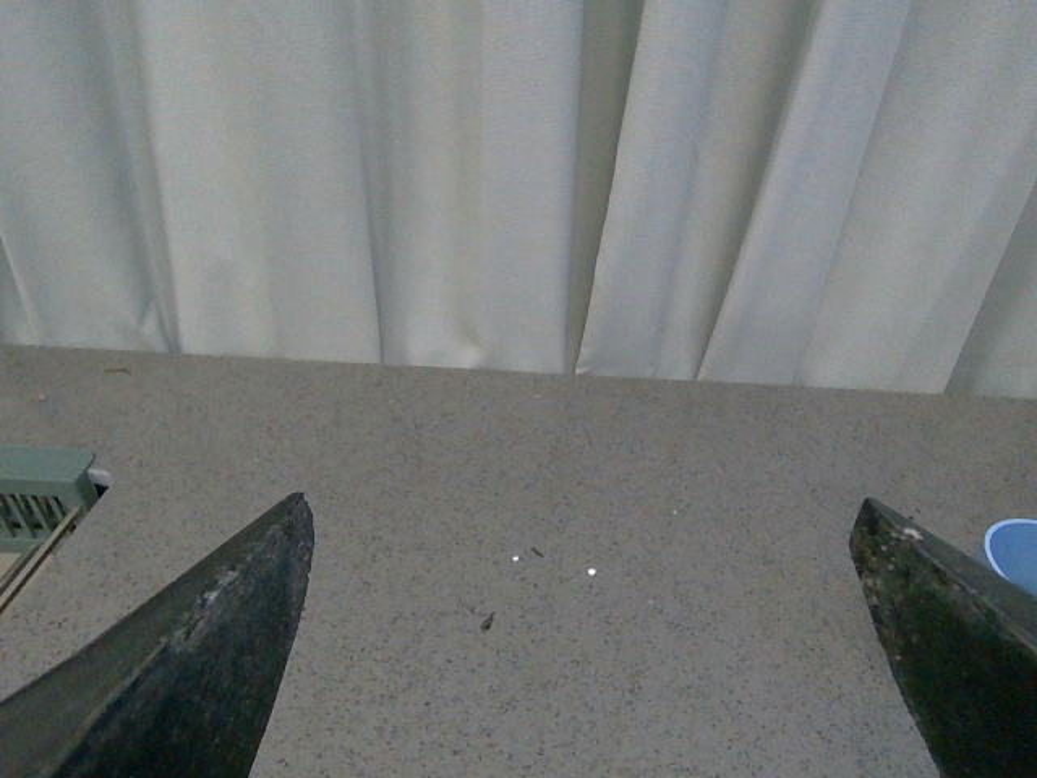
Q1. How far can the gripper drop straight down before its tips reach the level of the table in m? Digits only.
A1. 0.274

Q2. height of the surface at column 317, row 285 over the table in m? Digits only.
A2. 0.085

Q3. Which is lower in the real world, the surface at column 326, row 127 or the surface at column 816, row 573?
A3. surface at column 816, row 573

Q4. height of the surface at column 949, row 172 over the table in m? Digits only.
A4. 0.225

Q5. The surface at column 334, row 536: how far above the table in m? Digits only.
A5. 0.000

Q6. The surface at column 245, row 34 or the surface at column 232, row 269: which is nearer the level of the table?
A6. surface at column 232, row 269

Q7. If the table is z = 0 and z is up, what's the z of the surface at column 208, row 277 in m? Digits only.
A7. 0.086

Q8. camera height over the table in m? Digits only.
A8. 0.347

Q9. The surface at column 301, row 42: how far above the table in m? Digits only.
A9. 0.292

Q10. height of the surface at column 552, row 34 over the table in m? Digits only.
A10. 0.309

